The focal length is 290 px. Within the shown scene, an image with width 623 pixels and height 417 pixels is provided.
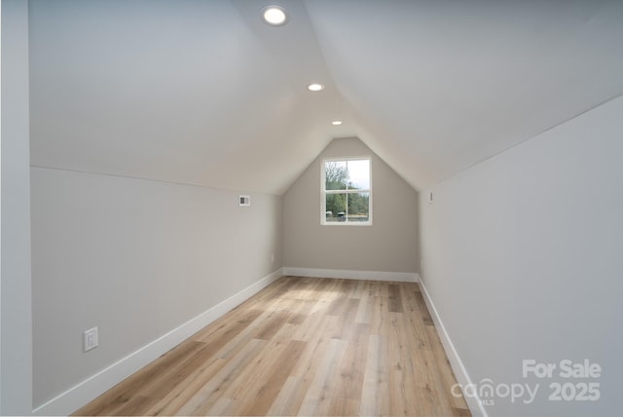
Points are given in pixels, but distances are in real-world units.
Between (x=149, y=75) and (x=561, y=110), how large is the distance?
1706mm

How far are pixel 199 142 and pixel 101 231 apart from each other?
0.89 metres

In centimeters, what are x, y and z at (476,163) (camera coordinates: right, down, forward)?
(95, -26, 166)

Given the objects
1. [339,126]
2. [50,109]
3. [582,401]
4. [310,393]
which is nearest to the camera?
[582,401]

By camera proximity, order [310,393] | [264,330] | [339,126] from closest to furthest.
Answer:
[310,393] < [264,330] < [339,126]

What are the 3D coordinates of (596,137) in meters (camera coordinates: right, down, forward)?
(0.72, -0.18, 0.73)

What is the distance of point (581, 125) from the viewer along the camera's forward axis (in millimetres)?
784

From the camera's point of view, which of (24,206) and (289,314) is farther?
(289,314)

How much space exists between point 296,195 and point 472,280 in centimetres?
361

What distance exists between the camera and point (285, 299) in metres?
3.76

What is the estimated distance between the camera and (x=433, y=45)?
1.03m

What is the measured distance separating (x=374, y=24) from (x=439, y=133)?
0.79m

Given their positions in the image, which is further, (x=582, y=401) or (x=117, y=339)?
(x=117, y=339)

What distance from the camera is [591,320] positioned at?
29.8 inches

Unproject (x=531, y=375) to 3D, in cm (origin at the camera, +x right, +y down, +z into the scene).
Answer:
(81, 61, 106)

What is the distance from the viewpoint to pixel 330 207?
5055 mm

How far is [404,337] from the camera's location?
2637mm

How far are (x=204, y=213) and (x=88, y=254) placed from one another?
1195 mm

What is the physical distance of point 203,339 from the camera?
260 centimetres

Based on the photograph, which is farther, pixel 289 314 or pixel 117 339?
pixel 289 314

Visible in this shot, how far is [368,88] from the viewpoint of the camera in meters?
1.88

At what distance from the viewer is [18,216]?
83 centimetres

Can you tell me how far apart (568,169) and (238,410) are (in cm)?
194
